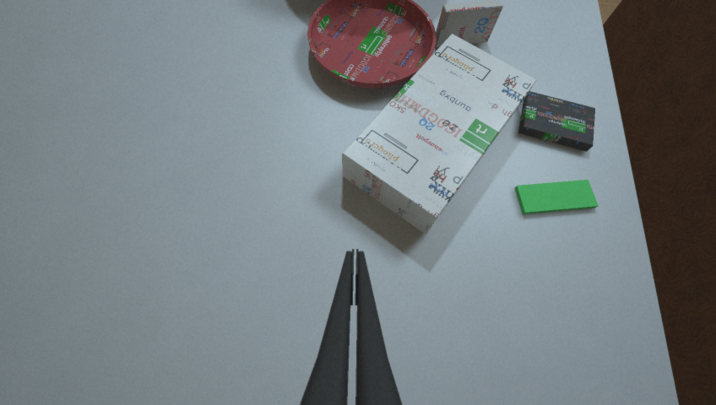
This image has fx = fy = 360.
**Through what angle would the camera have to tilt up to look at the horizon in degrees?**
67

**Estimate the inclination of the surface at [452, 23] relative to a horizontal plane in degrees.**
90

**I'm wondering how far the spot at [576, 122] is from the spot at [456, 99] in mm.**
137

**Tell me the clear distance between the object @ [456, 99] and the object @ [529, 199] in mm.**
43

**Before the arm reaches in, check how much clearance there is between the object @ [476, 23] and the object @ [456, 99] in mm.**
25

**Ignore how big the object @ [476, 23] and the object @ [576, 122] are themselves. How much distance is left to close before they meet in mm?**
86

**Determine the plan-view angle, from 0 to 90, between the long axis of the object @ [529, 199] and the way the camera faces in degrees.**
81

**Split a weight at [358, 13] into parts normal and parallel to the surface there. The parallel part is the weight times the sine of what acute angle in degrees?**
1

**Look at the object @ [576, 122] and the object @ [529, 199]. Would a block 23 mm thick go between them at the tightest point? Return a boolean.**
True

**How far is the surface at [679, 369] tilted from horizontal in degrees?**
90

